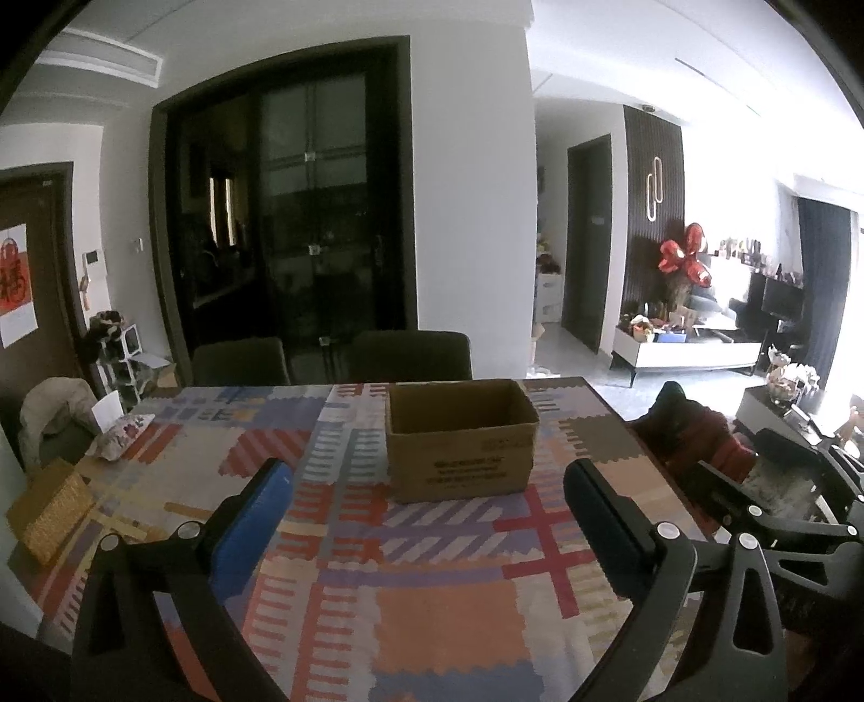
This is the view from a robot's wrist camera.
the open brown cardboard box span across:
0.223 m
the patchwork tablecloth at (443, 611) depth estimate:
0.343 m
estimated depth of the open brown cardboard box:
0.477 m
